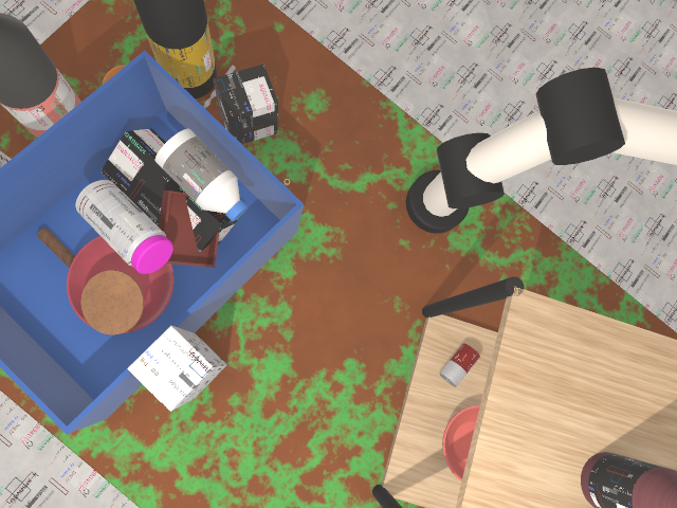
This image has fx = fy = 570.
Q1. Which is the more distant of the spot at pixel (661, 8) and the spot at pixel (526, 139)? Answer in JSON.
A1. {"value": "spot at pixel (661, 8)"}

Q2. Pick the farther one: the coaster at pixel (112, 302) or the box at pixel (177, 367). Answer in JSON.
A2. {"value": "coaster"}

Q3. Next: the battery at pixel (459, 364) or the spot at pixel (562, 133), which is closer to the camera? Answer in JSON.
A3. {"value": "spot at pixel (562, 133)"}

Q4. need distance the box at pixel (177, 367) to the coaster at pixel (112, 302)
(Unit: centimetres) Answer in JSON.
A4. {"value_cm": 21.2}

